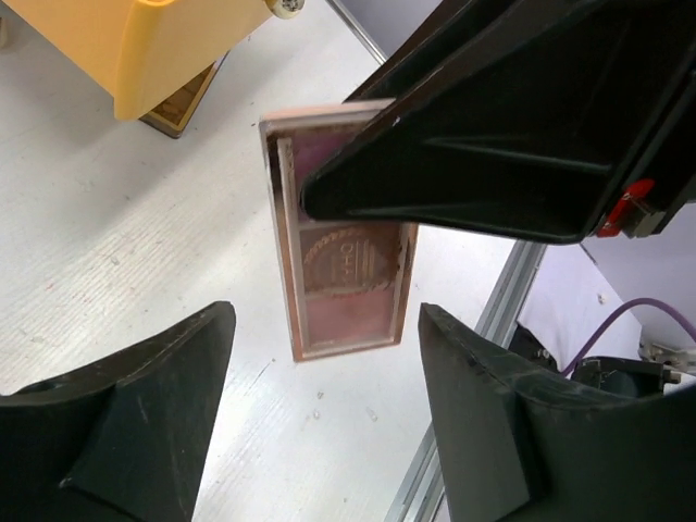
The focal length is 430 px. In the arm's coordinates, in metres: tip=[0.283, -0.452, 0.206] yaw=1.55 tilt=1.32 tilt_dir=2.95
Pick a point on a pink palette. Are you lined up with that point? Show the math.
Pink palette: at (346, 271)
Where the gripper would land, going straight down: (317, 316)
Error right in the image ≈ 0.001 m
Error up in the image ≈ 0.012 m
Image right, in the arm's axes = (cos(yaw), sin(yaw)) = (cos(1.55), sin(1.55)) = (0.021, 1.000)
Image up, in the arm's axes = (-sin(yaw), cos(yaw)) = (-1.000, 0.021)
Move = error right × image right + error up × image up = 0.001 × (0.021, 1.000) + 0.012 × (-1.000, 0.021) = (-0.012, 0.001) m
New position = tip + move = (0.283, -0.452) + (-0.012, 0.001) = (0.271, -0.451) m
Distance to move = √((-0.012)² + 0.001²) = 0.012 m
Lined up (within 0.02 m)? 0.012 < 0.02, so yes
